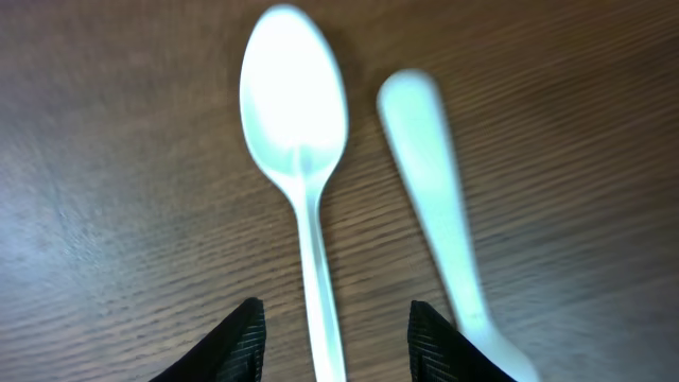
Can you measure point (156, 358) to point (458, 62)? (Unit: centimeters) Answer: Around 17.1 centimeters.
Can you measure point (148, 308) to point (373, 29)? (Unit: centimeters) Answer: Around 14.4 centimeters.
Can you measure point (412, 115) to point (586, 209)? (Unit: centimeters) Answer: Around 8.7 centimeters.
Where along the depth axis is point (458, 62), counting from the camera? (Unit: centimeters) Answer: Around 14.1 centimeters.
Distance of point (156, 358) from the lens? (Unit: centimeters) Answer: Around 13.6 centimeters.
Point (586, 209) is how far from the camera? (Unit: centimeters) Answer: Around 14.5 centimeters.
